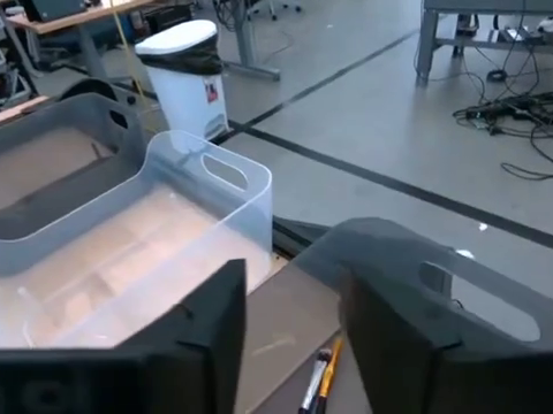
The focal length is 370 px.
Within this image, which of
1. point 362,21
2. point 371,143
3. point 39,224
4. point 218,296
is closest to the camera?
point 218,296

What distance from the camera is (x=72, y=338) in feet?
0.598

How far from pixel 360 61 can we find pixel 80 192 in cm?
313.6

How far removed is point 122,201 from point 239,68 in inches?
118.91

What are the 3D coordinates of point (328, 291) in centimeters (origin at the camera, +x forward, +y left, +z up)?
(27.4, -3.8, -6.2)

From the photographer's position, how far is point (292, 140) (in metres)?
2.266

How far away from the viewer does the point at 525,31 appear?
2.378 meters

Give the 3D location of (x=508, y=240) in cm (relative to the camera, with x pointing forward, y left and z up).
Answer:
(149.0, -89.7, -13.2)

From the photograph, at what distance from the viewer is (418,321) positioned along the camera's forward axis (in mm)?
69

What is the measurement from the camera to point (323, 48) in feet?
11.141

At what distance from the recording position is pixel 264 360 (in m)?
0.239

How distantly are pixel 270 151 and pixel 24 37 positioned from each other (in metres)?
1.551

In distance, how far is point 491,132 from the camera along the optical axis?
2116 millimetres

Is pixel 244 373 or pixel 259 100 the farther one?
pixel 259 100

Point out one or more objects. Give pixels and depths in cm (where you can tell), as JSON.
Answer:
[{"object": "brush", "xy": [318, 374], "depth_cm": 22.2}, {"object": "clear bin", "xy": [116, 265]}]

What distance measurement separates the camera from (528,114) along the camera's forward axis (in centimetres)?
217.4

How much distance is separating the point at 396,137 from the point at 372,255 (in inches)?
83.45

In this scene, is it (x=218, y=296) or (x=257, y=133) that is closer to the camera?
(x=218, y=296)
